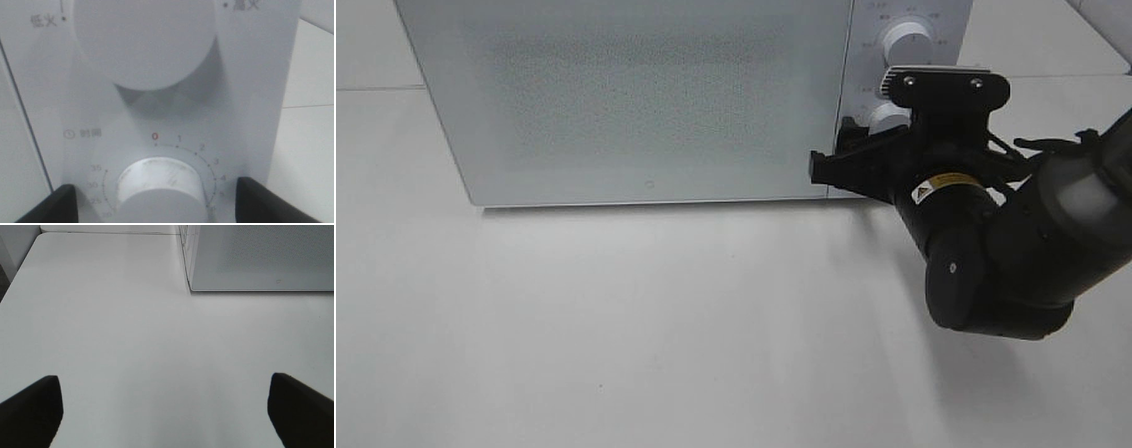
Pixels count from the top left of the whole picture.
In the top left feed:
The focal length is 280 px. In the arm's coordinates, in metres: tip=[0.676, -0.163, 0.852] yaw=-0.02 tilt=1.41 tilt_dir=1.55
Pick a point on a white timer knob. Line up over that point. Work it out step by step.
White timer knob: at (161, 205)
Going straight down, the gripper lands at: (152, 200)
Gap right in the picture ≈ 0.002 m
Gap up in the picture ≈ -0.012 m
Picture right, in the arm's axes = (cos(yaw), sin(yaw)) = (cos(-0.02), sin(-0.02)) = (1.000, -0.020)
Picture up, in the arm's axes = (-sin(yaw), cos(yaw)) = (0.020, 1.000)
Move = gap right · picture right + gap up · picture up = 0.002 · (1.000, -0.020) + (-0.012) · (0.020, 1.000) = (0.002, -0.012) m
Target = tip + move = (0.676, -0.163) + (0.002, -0.012) = (0.678, -0.175) m
Length of the move = √(0.002² + (-0.012)²) = 0.012 m
Lined up already (within 0.02 m)? 0.012 < 0.02, so yes
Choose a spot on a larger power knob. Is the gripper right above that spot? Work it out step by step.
Larger power knob: at (144, 40)
Going straight down, the gripper lands at: (152, 200)
Gap right in the picture ≈ -0.005 m
Gap up in the picture ≈ -0.013 m (measured parallel to the ground, though from here the point appears above the landing spot)
Picture right, in the arm's axes = (cos(yaw), sin(yaw)) = (cos(-0.02), sin(-0.02)) = (1.000, -0.020)
Picture up, in the arm's axes = (-sin(yaw), cos(yaw)) = (0.020, 1.000)
Move = gap right · picture right + gap up · picture up = -0.005 · (1.000, -0.020) + (-0.013) · (0.020, 1.000) = (-0.005, -0.013) m
Target = tip + move = (0.676, -0.163) + (-0.005, -0.013) = (0.671, -0.176) m
Length of the move = √((-0.005)² + (-0.013)²) = 0.014 m
Lined up (within 0.02 m)? 0.014 < 0.02, so yes
